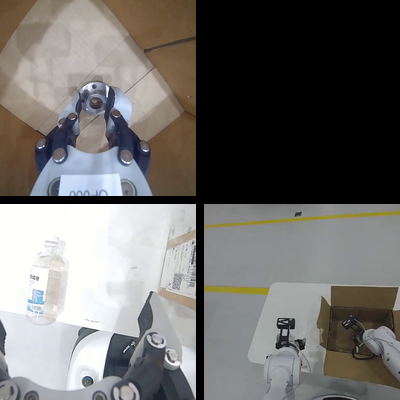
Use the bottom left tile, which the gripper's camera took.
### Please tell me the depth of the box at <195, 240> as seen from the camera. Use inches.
About 9.4 inches.

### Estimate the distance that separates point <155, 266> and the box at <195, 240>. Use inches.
About 4.6 inches.

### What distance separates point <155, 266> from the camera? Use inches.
About 13.9 inches.

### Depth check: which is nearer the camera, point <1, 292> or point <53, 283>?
Point <53, 283>.

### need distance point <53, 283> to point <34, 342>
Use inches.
About 32.1 inches.

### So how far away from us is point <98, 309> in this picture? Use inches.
About 14.7 inches.

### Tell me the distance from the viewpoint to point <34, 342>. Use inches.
About 39.5 inches.

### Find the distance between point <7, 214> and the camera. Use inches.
About 12.7 inches.

